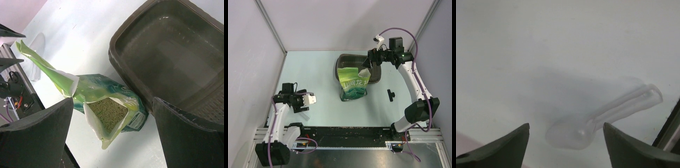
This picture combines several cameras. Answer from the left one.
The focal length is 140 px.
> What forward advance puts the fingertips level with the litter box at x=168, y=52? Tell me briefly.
Roughly 257 mm ahead of the tips.
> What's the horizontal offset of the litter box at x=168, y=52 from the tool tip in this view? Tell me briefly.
Looks like 168 mm to the right.
